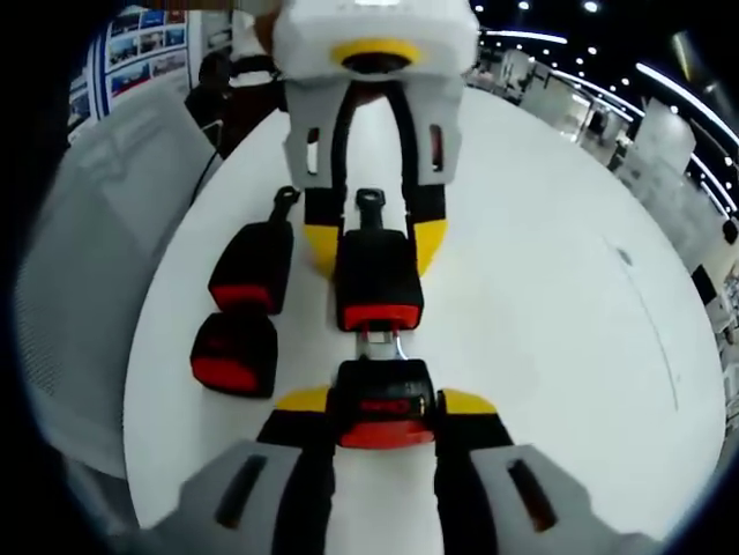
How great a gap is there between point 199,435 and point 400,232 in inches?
7.78

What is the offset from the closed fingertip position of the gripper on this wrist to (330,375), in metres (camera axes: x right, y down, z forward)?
(-0.031, -0.008, 0.011)

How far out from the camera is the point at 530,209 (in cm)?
25.7

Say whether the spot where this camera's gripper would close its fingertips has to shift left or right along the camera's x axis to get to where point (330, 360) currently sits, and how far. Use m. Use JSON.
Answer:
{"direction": "left", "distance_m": 0.032}

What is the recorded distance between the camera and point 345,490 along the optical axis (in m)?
0.096

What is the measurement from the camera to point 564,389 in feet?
0.420

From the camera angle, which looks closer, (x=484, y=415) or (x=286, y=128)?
(x=484, y=415)

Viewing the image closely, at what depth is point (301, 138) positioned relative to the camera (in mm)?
105

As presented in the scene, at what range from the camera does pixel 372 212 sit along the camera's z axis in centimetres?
21.0

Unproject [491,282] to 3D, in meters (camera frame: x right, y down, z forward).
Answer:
(0.092, -0.001, 0.182)

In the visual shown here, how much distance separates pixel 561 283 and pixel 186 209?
44.9cm

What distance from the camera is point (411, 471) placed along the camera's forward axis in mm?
104

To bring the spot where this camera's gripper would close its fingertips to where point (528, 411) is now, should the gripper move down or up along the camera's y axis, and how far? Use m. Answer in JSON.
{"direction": "down", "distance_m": 0.022}

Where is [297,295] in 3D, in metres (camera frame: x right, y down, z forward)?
(-0.056, 0.008, 0.167)

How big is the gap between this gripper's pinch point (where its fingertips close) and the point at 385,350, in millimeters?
27

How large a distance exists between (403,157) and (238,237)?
0.126 meters

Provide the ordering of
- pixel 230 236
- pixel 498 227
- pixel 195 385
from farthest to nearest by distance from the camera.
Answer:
pixel 498 227 > pixel 230 236 > pixel 195 385

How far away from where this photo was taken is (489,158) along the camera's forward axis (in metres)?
0.339

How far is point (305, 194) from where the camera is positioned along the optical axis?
0.125 meters

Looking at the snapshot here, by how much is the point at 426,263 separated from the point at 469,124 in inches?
20.54

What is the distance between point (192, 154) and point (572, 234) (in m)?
0.539

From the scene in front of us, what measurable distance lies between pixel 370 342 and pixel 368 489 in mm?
88

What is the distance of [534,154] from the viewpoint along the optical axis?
1.348 feet

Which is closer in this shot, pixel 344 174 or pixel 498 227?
pixel 344 174

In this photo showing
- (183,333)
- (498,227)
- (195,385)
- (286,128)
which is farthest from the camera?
(286,128)

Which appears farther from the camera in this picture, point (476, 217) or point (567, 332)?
point (476, 217)

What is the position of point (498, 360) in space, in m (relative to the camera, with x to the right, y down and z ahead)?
(0.081, 0.051, 0.144)
